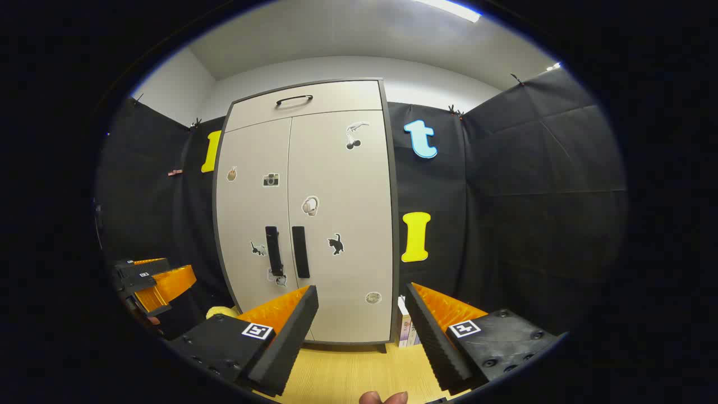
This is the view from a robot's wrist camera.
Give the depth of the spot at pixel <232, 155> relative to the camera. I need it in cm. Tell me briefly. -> Depth: 44.1 cm.
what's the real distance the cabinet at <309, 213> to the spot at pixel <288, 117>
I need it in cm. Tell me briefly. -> Approximately 35.5 cm.
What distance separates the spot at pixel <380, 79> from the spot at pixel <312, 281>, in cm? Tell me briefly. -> Around 76.1 cm.
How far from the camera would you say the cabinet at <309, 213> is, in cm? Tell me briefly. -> Estimated at 47.2 cm.
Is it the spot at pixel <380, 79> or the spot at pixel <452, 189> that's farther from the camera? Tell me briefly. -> the spot at pixel <452, 189>
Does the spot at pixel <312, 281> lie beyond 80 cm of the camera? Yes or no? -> no
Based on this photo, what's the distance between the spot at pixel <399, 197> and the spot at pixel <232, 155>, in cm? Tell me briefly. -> I get 79.5 cm.
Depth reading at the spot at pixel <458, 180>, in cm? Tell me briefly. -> About 94.3 cm.
